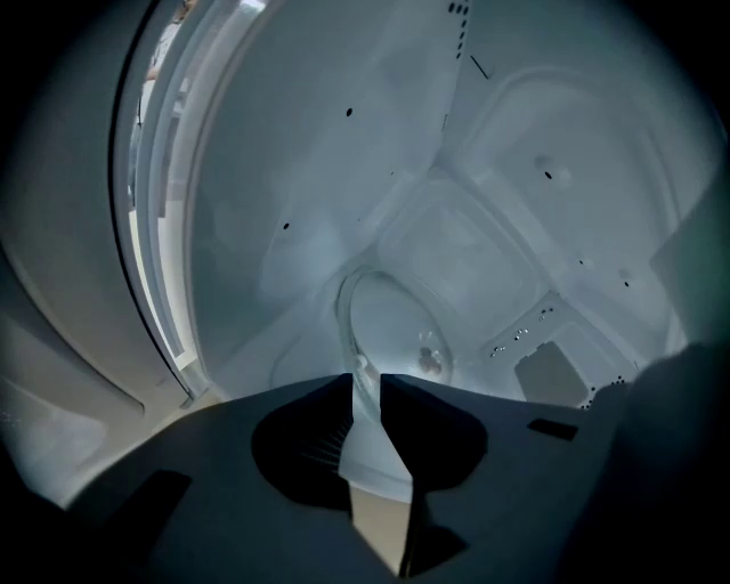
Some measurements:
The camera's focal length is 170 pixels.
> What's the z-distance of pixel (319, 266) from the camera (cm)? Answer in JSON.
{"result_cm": 14.1}
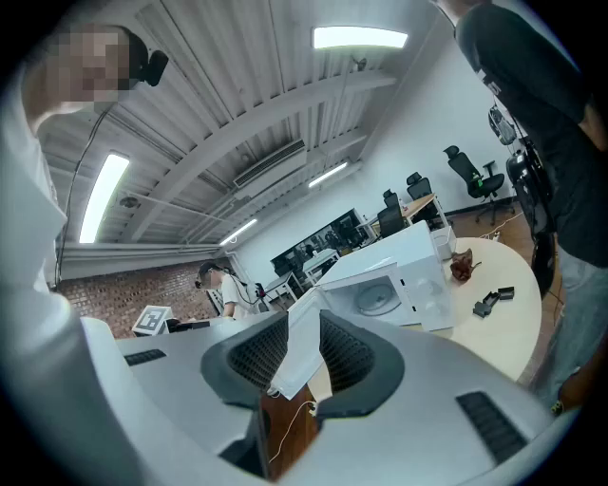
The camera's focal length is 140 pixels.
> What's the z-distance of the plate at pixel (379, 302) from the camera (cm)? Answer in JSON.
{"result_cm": 53.5}
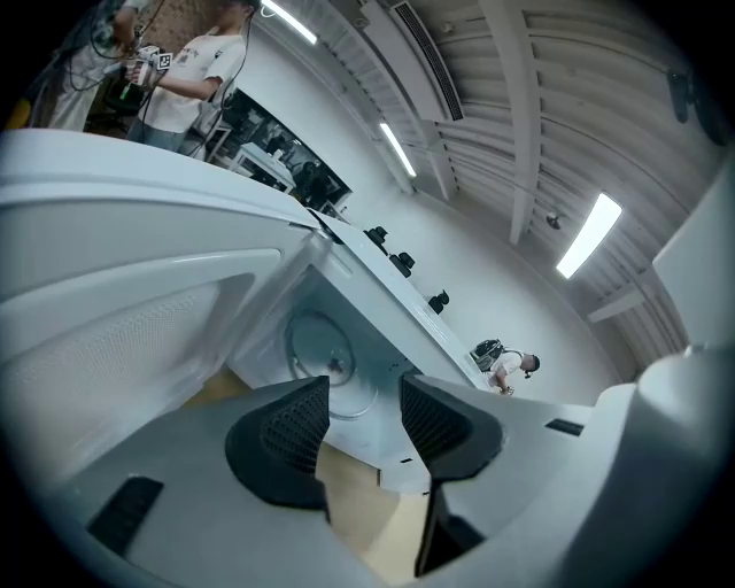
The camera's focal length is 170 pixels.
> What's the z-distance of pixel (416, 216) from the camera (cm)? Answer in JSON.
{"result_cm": 360.4}
